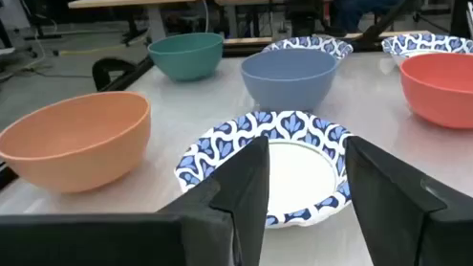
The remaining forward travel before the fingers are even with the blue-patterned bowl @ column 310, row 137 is 9.6 inches.
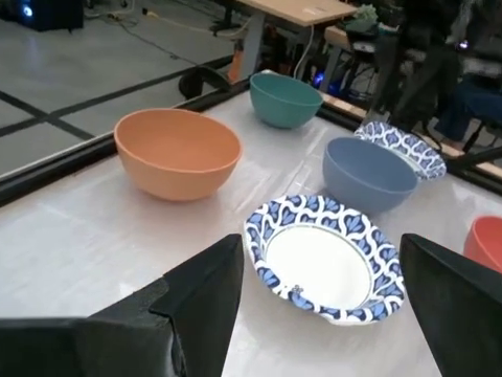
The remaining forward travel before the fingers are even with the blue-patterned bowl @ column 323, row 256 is 10.8 inches.
